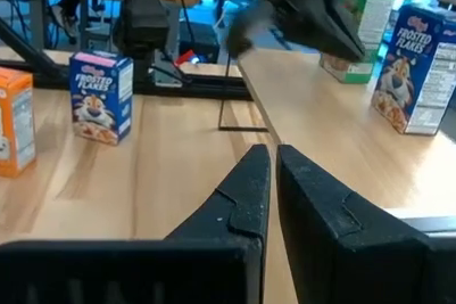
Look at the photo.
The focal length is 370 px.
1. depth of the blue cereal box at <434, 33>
I'd say 34.4 centimetres.
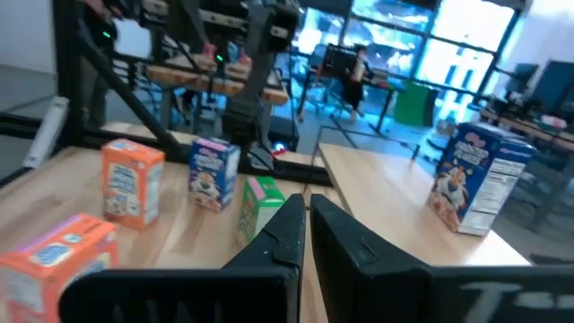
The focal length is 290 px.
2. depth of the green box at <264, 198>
I'd say 37.3 centimetres.
